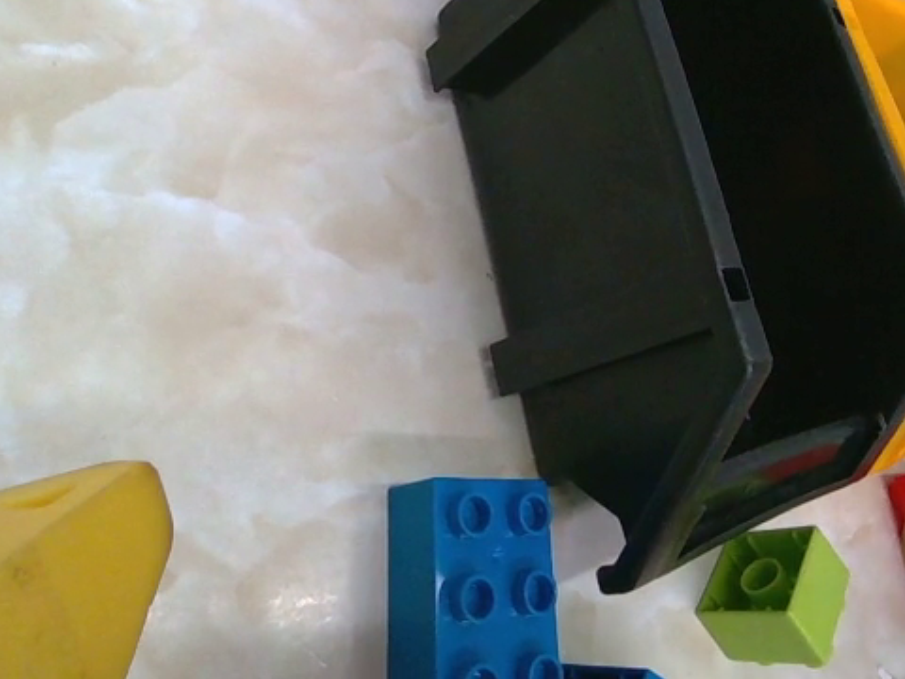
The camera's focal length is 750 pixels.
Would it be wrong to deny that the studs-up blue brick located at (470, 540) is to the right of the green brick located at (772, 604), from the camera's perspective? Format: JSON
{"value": "no"}

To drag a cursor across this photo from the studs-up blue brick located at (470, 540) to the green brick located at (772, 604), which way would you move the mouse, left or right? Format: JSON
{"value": "right"}

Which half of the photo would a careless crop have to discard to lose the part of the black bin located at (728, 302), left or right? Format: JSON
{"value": "right"}

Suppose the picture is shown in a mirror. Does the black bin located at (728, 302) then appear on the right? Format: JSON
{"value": "no"}

